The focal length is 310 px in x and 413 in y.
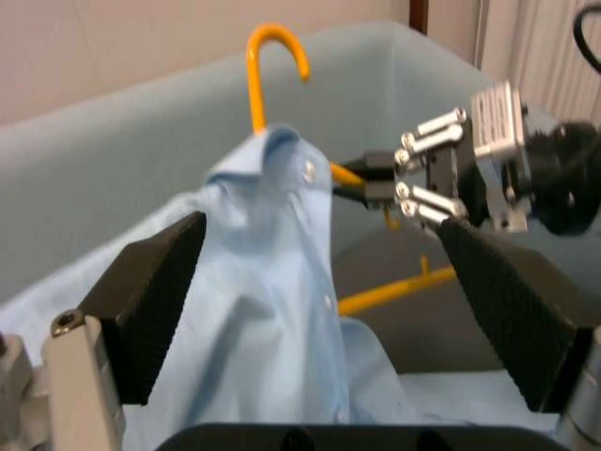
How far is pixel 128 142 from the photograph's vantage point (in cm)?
47.2

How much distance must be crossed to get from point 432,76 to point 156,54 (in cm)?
55.7

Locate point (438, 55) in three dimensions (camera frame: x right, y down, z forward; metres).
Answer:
(0.299, -0.276, 0.646)

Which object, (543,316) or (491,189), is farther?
(491,189)

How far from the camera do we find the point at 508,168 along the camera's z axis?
22.3cm

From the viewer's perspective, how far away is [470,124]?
0.834 ft

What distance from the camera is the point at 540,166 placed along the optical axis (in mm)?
223

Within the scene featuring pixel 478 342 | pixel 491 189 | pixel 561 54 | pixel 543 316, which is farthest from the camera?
pixel 561 54

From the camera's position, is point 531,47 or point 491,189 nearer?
point 491,189

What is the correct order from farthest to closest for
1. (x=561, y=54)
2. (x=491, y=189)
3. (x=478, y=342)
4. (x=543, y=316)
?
(x=561, y=54), (x=478, y=342), (x=491, y=189), (x=543, y=316)

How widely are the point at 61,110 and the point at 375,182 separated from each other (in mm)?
471

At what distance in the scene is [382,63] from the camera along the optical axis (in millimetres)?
691

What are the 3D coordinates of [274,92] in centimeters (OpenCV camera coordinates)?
(-4.5, -19.3, 57.9)

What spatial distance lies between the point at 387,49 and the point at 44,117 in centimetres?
65.4

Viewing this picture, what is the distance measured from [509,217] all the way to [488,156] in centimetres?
4.5

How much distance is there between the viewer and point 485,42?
95.3cm

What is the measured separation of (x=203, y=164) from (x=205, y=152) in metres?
0.016

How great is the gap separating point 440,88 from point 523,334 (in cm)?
64.8

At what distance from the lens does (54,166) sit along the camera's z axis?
434 millimetres

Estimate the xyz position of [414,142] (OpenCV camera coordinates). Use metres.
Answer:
(0.105, -0.058, 0.273)

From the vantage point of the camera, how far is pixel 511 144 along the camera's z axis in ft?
0.696

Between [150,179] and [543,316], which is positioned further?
[150,179]

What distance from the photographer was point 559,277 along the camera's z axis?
85 millimetres
